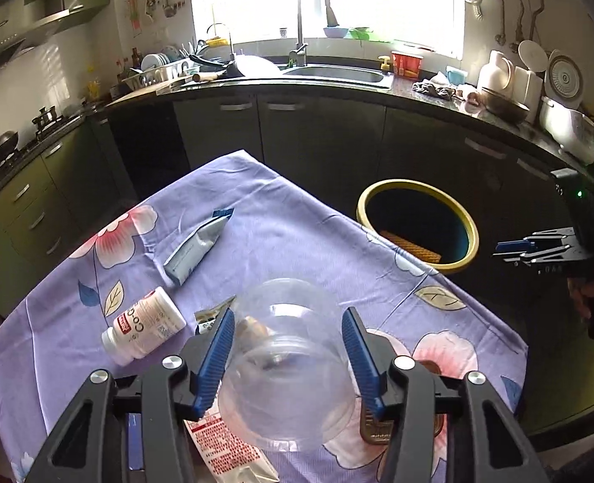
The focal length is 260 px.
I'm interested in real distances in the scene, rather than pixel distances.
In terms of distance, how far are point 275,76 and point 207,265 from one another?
0.760 m

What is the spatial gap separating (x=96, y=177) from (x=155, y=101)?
2.893 ft

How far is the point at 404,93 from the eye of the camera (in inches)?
23.34

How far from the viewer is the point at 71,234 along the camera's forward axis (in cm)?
119.5

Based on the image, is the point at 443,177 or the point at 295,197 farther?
the point at 443,177

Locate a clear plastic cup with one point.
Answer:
(285, 366)

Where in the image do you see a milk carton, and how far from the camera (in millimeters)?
(227, 449), 115 millimeters

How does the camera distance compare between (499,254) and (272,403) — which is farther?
(499,254)

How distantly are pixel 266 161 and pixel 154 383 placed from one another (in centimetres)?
90.8

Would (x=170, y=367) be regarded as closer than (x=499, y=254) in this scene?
Yes

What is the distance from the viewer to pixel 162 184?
1.257 meters

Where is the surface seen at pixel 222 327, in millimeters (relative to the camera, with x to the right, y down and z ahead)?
(-31, 36, 100)

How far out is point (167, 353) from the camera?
8.34 inches

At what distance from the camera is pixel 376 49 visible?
34.77 inches

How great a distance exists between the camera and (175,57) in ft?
3.719

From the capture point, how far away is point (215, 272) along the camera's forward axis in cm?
28.3

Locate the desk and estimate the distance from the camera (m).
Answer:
(331, 245), 0.307 m

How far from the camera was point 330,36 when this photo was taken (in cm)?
92.2

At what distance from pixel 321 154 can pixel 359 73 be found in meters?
0.466

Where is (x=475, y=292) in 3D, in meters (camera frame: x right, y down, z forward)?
(0.792, 0.217, 0.921)
